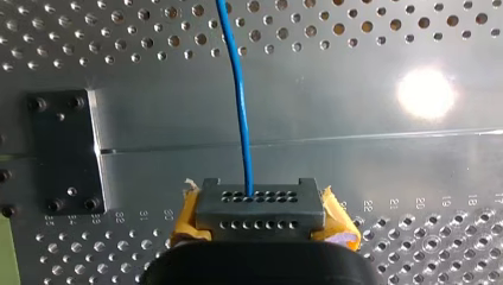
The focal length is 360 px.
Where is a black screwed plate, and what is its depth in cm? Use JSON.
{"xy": [58, 154], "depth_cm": 28.2}
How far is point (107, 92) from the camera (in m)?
0.274
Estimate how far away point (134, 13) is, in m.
0.262
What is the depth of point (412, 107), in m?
0.266
